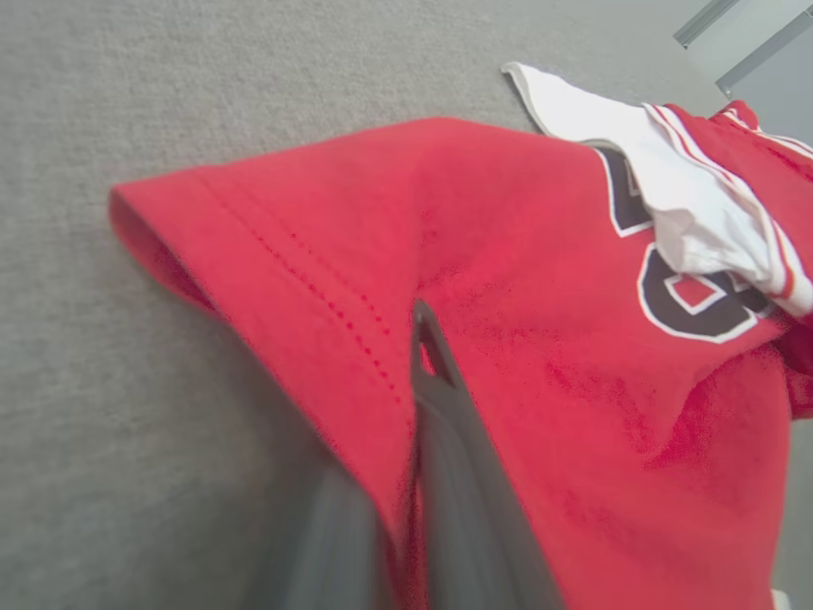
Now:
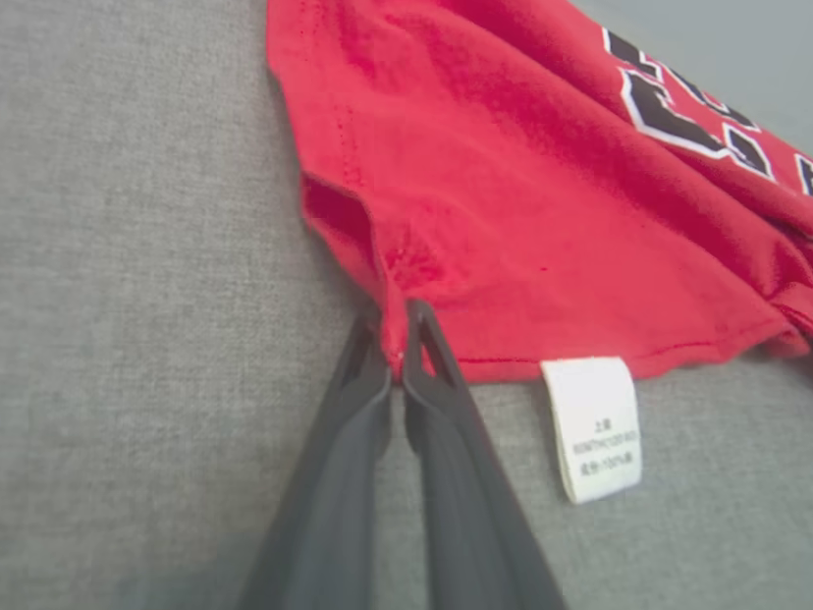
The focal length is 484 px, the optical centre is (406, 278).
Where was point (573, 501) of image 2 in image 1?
out of view
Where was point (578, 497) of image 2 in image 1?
out of view
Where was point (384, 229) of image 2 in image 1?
moved
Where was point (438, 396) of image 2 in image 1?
on the gripper
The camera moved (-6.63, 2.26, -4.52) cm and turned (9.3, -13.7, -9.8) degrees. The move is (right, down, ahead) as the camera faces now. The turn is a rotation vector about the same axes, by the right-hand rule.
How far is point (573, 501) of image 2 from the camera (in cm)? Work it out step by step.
Match in image 1: out of view, so can't triangulate
Depth by eye ≈ 11.2 cm
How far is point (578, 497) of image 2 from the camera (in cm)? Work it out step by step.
Match in image 1: out of view, so can't triangulate
Depth by eye ≈ 11.2 cm
